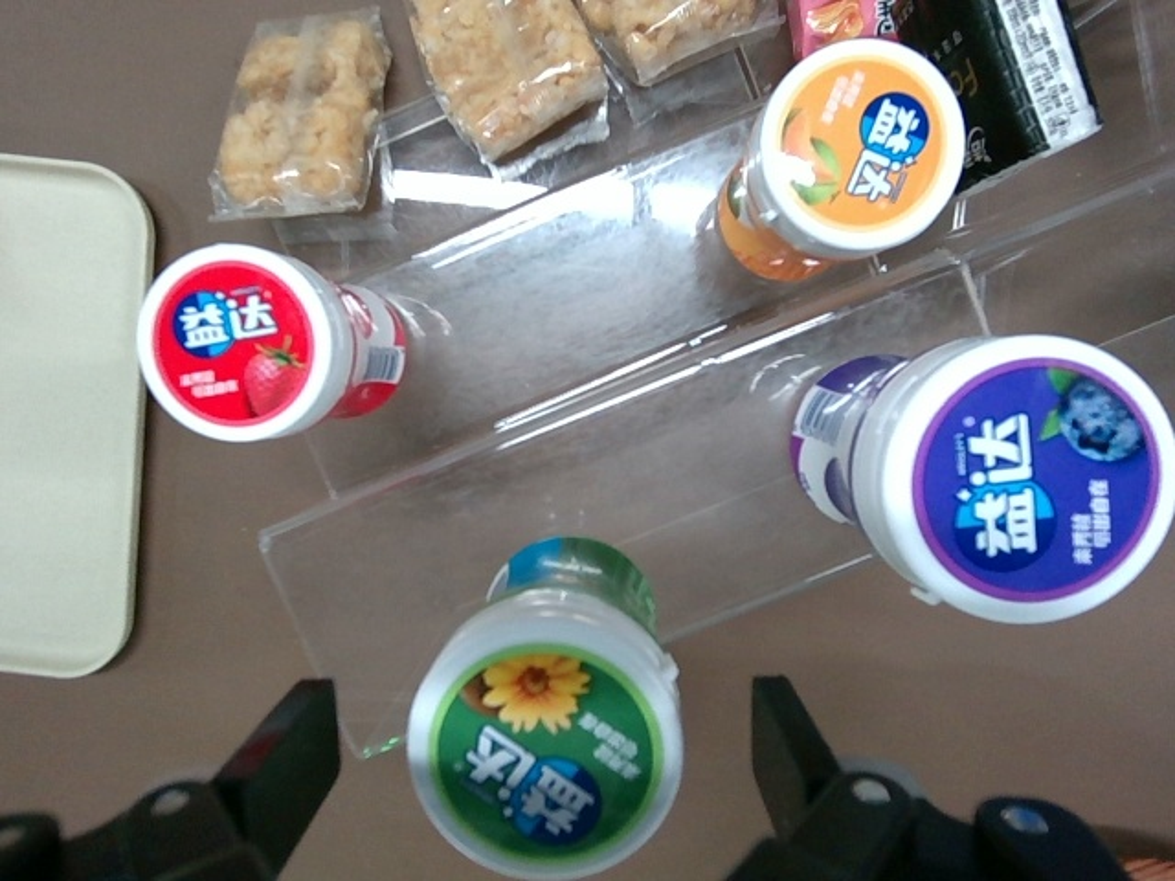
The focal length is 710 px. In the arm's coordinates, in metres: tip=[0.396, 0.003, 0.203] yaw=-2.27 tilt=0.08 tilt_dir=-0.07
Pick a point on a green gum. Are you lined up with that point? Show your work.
Green gum: at (546, 738)
Spot straight below the gripper: (551, 684)
Error right in the image ≈ 0.001 m
Error up in the image ≈ -0.003 m
Image right, in the arm's axes = (cos(yaw), sin(yaw)) = (cos(-2.27), sin(-2.27)) = (-0.644, -0.765)
Image up, in the arm's axes = (-sin(yaw), cos(yaw)) = (0.765, -0.644)
Move = error right * image right + error up * image up = 0.001 * (-0.644, -0.765) + (-0.003) * (0.765, -0.644) = (-0.003, 0.001) m
Goal = tip + move = (0.396, 0.003) + (-0.003, 0.001) = (0.393, 0.004) m
Distance to move = sqrt((-0.003)^2 + 0.001^2) = 0.003 m
Lined up (within 0.02 m)? 0.003 < 0.02, so yes
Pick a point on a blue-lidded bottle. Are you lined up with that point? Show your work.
Blue-lidded bottle: at (1019, 478)
Spot straight below the gripper: (551, 684)
Error right in the image ≈ 0.090 m
Error up in the image ≈ 0.045 m
Image right, in the arm's axes = (cos(yaw), sin(yaw)) = (cos(-2.27), sin(-2.27)) = (-0.644, -0.765)
Image up, in the arm's axes = (-sin(yaw), cos(yaw)) = (0.765, -0.644)
Move = error right * image right + error up * image up = 0.090 * (-0.644, -0.765) + 0.045 * (0.765, -0.644) = (-0.024, -0.098) m
Goal = tip + move = (0.396, 0.003) + (-0.024, -0.098) = (0.372, -0.095) m
Distance to move = sqrt((-0.024)^2 + (-0.098)^2) = 0.101 m
Lined up (within 0.02 m)? 0.101 >= 0.02, so no
